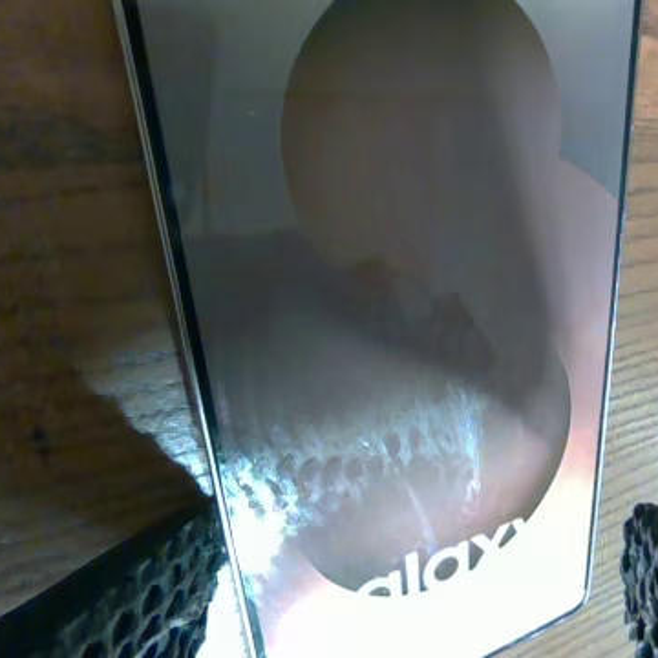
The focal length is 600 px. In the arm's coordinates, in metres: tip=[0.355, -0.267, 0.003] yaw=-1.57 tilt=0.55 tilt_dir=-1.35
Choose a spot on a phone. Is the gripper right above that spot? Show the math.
Phone: pixel (388, 136)
Spot straight below the gripper: (384, 504)
Offset right in the image ≈ 0.002 m
Offset up in the image ≈ 0.062 m
Image right, in the arm's axes = (cos(yaw), sin(yaw)) = (cos(-1.57), sin(-1.57)) = (0.001, -1.000)
Image up, in the arm's axes = (-sin(yaw), cos(yaw)) = (1.000, 0.001)
Move = offset right × image right + offset up × image up = 0.002 × (0.001, -1.000) + 0.062 × (1.000, 0.001) = (0.062, -0.002) m
New position = tip + move = (0.355, -0.267) + (0.062, -0.002) = (0.417, -0.269) m
Length of the move = √(0.062² + (-0.002)²) = 0.062 m
Lined up (within 0.02 m)? 0.062 ≥ 0.02, so no
